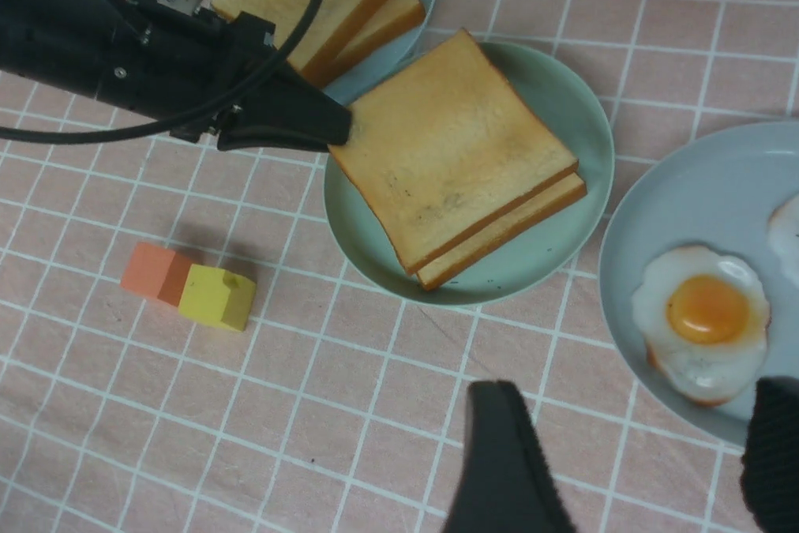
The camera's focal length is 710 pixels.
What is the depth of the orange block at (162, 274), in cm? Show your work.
Physical span ≈ 4.2 cm
Edges: (128, 263), (185, 282)
Span in the image = √((185 - 128)² + (282 - 263)²) = 60 px
Distance from the camera = focal length · physical span / span in the image = 710 · 4.2 / 60 = 49.7 cm
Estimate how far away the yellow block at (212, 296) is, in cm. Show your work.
Physical span ≈ 4.7 cm
Edges: (184, 288), (250, 308)
Span in the image = √((250 - 184)² + (308 - 288)²) = 69 px
Distance from the camera = focal length · physical span / span in the image = 710 · 4.7 / 69 = 48.4 cm
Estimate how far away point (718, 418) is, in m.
0.382
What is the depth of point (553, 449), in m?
0.408
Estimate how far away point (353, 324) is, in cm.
47.2
